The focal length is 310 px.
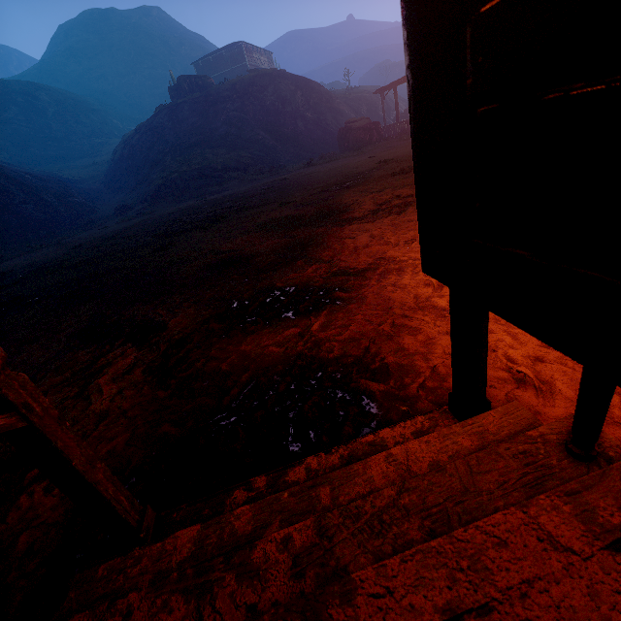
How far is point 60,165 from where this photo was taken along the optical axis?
40.7 metres

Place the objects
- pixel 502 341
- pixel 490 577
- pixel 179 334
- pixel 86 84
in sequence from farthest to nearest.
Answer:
pixel 86 84
pixel 179 334
pixel 502 341
pixel 490 577

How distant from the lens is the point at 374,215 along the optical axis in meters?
5.66

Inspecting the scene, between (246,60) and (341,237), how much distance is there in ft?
160

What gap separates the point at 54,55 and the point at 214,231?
92049 millimetres

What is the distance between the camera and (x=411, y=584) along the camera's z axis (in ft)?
2.09

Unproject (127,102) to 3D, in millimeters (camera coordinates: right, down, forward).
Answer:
(-36632, -41685, 62188)

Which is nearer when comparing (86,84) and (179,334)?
(179,334)

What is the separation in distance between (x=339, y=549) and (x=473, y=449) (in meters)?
0.65

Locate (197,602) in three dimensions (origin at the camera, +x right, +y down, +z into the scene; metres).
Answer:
(-0.31, 0.79, 0.84)

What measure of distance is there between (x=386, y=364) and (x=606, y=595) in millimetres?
1615

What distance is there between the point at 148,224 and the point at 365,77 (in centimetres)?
8335

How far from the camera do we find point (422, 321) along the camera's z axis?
2.50 metres

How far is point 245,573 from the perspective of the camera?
2.85ft

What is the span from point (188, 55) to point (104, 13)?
20.9 metres

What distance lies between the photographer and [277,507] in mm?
1181

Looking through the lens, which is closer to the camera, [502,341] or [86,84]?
[502,341]

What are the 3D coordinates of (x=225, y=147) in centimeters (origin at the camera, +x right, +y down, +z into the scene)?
(-702, -1343, 2566)

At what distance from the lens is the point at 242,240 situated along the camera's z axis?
663 cm

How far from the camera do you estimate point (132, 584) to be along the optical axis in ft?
3.53

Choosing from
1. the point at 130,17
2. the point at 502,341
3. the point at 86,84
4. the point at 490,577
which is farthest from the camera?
the point at 130,17

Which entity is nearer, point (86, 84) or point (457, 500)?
point (457, 500)

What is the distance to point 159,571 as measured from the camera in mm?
1092
